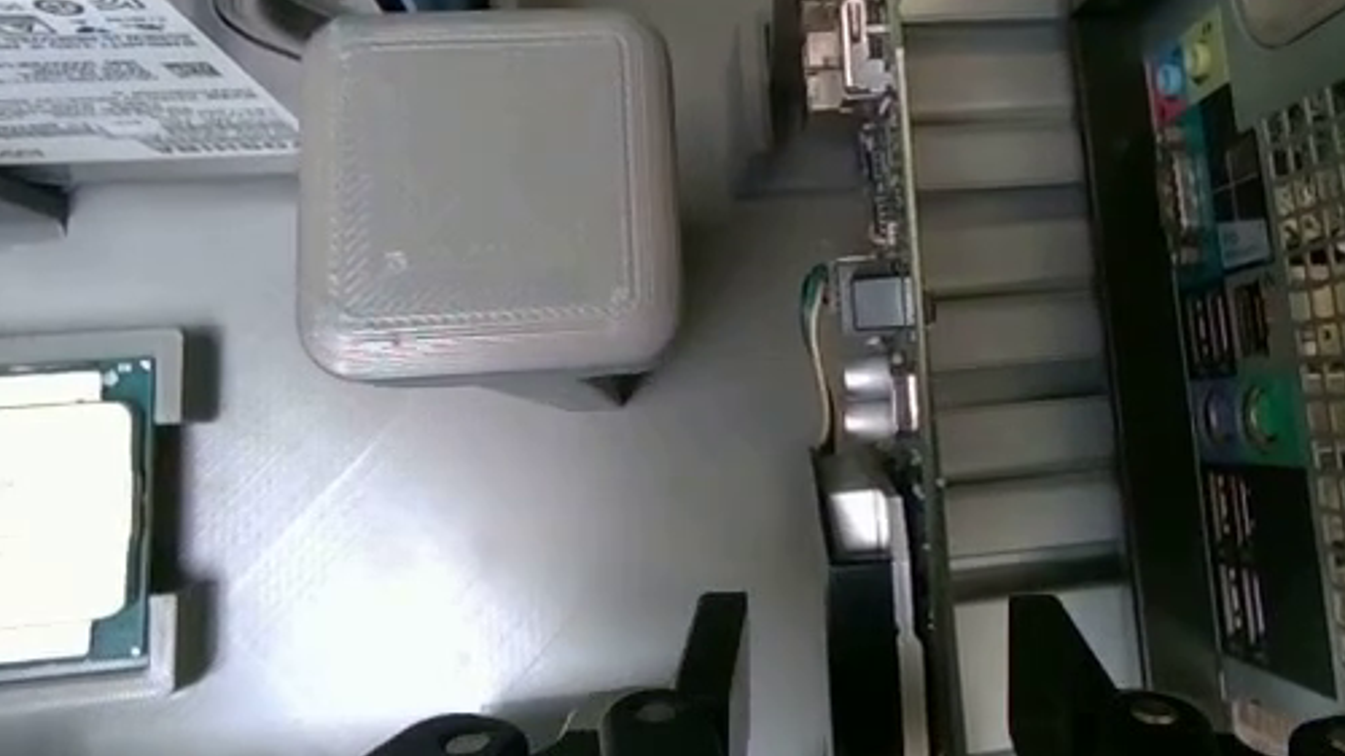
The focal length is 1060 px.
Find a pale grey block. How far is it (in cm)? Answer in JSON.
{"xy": [480, 189], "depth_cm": 7.8}
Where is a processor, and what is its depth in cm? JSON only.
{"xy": [39, 504], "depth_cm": 18.2}
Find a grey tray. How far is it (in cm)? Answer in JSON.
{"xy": [480, 569], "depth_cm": 20.2}
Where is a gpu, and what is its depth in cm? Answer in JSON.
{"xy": [880, 353], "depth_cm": 14.3}
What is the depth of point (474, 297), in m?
0.08
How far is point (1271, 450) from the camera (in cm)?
18.7
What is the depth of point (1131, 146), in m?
0.22
